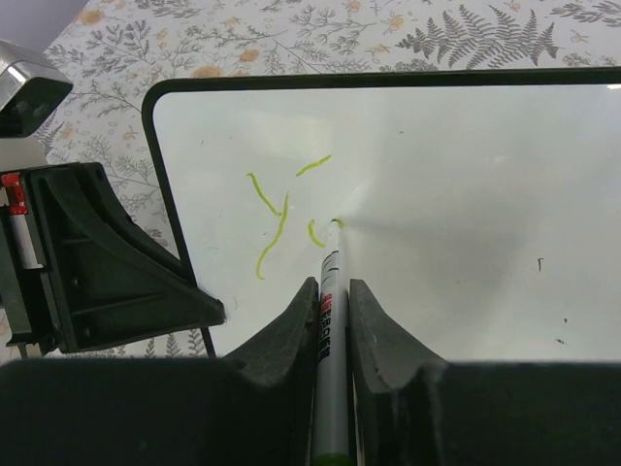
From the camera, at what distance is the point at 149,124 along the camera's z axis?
0.695 feet

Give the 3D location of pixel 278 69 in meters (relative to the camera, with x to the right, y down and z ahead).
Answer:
(-0.033, -0.176, 0.456)

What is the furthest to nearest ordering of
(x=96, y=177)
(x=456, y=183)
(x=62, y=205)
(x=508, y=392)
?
1. (x=96, y=177)
2. (x=62, y=205)
3. (x=456, y=183)
4. (x=508, y=392)

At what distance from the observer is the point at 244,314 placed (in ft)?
0.84

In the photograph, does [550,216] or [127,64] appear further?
[127,64]

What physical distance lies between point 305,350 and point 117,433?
0.189 ft

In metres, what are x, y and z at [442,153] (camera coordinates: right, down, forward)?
(0.060, -0.036, 0.187)

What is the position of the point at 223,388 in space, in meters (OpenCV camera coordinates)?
(-0.008, 0.014, 0.038)

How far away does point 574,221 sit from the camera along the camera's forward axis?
19.3 cm

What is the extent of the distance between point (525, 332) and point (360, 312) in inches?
6.33

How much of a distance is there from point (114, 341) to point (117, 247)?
54 mm

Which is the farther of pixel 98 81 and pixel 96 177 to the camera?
pixel 98 81

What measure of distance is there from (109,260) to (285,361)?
0.636 feet

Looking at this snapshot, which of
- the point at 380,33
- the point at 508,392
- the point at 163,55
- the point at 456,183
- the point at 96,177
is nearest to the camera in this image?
the point at 508,392

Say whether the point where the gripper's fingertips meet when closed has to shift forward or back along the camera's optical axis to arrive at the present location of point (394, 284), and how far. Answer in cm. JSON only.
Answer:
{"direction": "forward", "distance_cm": 7.5}

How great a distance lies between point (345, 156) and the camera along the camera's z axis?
19.5cm

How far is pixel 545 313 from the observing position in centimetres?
21.8

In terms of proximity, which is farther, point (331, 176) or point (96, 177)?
point (96, 177)

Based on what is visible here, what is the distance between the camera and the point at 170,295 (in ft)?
0.82

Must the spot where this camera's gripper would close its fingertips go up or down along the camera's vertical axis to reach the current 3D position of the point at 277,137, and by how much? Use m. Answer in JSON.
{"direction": "up", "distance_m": 0.064}

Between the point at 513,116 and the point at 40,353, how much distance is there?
25.9 cm

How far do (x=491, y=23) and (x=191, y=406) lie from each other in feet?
1.62

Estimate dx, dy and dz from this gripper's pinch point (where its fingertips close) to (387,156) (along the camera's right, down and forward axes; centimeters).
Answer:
(2.6, -5.5, 4.3)

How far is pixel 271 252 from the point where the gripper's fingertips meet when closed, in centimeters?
8.7

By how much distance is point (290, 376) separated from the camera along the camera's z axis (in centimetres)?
6.7

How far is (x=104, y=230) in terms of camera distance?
0.782 feet

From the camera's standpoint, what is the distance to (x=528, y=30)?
409mm
